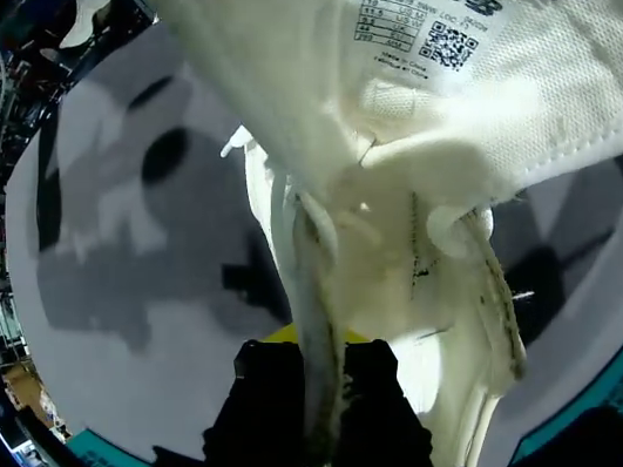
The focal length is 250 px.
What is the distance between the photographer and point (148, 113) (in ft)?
0.582

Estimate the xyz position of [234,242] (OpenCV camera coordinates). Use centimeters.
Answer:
(-5.4, 0.6, 16.8)

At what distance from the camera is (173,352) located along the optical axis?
0.583 ft

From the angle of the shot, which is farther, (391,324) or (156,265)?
(156,265)

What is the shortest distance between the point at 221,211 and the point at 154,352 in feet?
0.505

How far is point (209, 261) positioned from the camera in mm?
171

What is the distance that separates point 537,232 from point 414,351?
0.142 m

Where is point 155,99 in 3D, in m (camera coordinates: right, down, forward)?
(-0.151, -0.126, 0.177)

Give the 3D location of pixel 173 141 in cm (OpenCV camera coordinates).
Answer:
(-11.7, -7.5, 17.4)

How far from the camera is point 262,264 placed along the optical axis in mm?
166

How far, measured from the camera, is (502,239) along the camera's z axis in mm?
146

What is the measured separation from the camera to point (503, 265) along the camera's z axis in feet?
0.481

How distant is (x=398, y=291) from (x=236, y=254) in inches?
4.35

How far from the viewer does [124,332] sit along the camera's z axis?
0.185 meters

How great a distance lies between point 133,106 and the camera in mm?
180

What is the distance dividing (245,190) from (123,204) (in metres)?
0.130

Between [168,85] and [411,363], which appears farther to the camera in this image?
[168,85]

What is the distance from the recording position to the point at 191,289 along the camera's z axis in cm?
17.3

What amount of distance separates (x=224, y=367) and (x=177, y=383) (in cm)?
6.6

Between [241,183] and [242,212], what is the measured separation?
2.1 cm

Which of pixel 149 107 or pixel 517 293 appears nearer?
pixel 517 293
